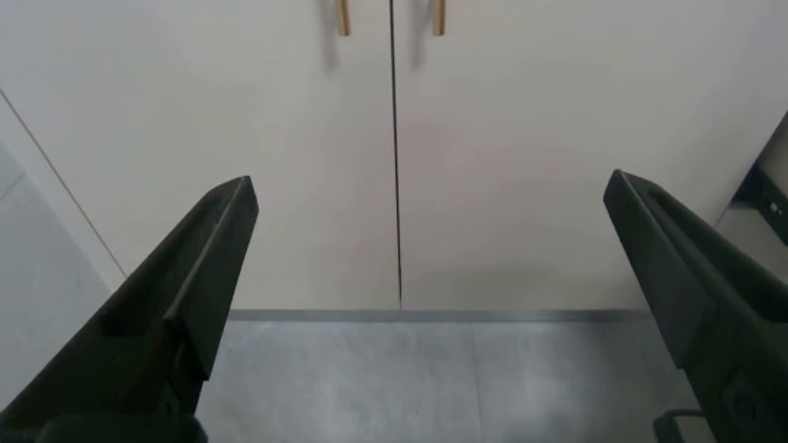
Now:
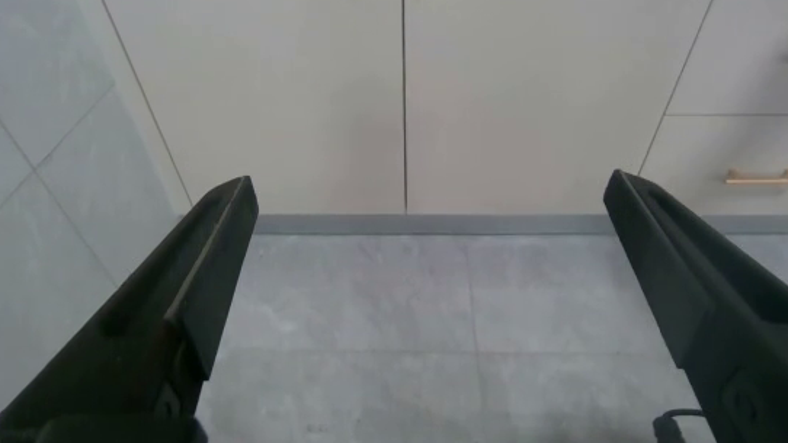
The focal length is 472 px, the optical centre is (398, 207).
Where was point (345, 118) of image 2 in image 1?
[322, 213]
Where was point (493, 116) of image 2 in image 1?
[512, 212]
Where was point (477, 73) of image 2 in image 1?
[493, 165]
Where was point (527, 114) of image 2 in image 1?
[555, 209]
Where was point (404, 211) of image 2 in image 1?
[399, 306]
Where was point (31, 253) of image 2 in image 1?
out of view
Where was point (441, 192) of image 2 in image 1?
[444, 289]
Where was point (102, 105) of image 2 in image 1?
[1, 208]
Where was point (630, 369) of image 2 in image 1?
out of view
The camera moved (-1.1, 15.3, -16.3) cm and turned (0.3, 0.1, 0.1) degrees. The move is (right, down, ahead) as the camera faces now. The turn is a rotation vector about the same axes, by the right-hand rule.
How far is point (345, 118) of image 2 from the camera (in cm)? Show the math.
Match in image 1: (322, 213)
Lens distortion: small
With the camera's turn undone = (322, 213) rotated by (-0.3, -0.1, -0.1) degrees = (321, 216)
Disparity in y = 216 − 118 = 98 px
Pixels from centre = 216 − 207 = 9 px
Depth = (focal length × move down − pixels from centre × move ahead) / disparity = (472 × 15.3 − 9 × (-16.3)) / 98 = (7221.6 − (-146.7)) / 98 = 7368.3 / 98 = 75.2 cm
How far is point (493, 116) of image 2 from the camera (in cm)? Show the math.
Match in image 1: (512, 212)
Lens distortion: small
With the camera's turn undone = (512, 212) rotated by (-0.3, -0.1, -0.1) degrees = (511, 214)
Disparity in y = 214 − 116 = 98 px
Pixels from centre = 214 − 207 = 7 px
Depth = (focal length × move down − pixels from centre × move ahead) / disparity = (472 × 15.3 − 7 × (-16.3)) / 98 = (7221.6 − (-114.1)) / 98 = 7335.7 / 98 = 74.9 cm
